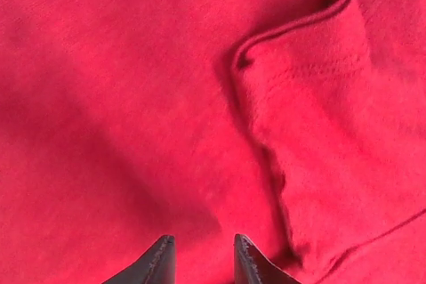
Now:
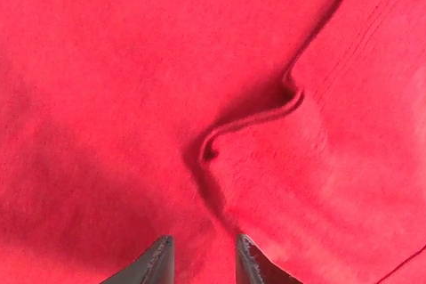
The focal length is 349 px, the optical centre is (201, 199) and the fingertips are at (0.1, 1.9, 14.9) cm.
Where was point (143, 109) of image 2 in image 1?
[176, 9]
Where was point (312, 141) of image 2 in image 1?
[354, 53]
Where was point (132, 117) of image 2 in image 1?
[164, 19]
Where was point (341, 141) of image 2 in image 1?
[385, 55]
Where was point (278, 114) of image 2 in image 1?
[321, 19]
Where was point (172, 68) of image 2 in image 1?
out of view
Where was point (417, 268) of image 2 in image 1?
out of view
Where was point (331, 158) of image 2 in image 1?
[371, 75]
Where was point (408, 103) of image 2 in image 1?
out of view
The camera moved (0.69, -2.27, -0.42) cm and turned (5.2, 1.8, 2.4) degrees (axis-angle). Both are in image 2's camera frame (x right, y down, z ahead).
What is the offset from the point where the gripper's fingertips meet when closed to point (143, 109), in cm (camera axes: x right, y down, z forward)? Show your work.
Same point in image 1: (176, 9)
Lens distortion: small
With the camera's turn undone = (176, 9) rotated by (-5.2, -1.8, -2.4) degrees = (159, 49)
Parallax in y = 49 − 109 = -60 px
Pixels from centre = 49 − 199 = -150 px
Depth = (focal length × move down − pixels from centre × move ahead) / parallax = (349 × (-2.27) − (-150) × (-0.42)) / (-60) = (-792.23 − 63) / (-60) = -855.23 / (-60) = 14.3 cm
Right of the camera = (x − centre x) × depth / focal length = (143 − 201) × 14.3 / 349 = -2.4 cm
Down from the camera = (y − centre y) × depth / focal length = (109 − 199) × 14.3 / 349 = -3.7 cm
From the fingertips = (right, down, depth) − fingertips = (-2.4, -3.7, 14.3) − (0.1, 1.9, 14.9) = (-2.5, -5.6, -0.6) cm
Would the fingertips close on that exact spot? no
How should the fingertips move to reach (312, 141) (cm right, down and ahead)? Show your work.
Same point in image 1: (354, 53)
Lens distortion: small
With the camera's turn undone = (354, 53) rotated by (-5.2, -1.8, -2.4) degrees = (331, 85)
Parallax in y = 85 − 141 = -56 px
Pixels from centre = 85 − 199 = -114 px
Depth = (focal length × move down − pixels from centre × move ahead) / parallax = (349 × (-2.27) − (-114) × (-0.42)) / (-56) = (-792.23 − 47.88) / (-56) = -840.11 / (-56) = 15.0 cm
Right of the camera = (x − centre x) × depth / focal length = (312 − 201) × 15.0 / 349 = 4.8 cm
Down from the camera = (y − centre y) × depth / focal length = (141 − 199) × 15.0 / 349 = -2.5 cm
From the fingertips = (right, down, depth) − fingertips = (4.8, -2.5, 15.0) − (0.1, 1.9, 14.9) = (4.7, -4.4, 0.1) cm
Would the fingertips close on that exact spot? no
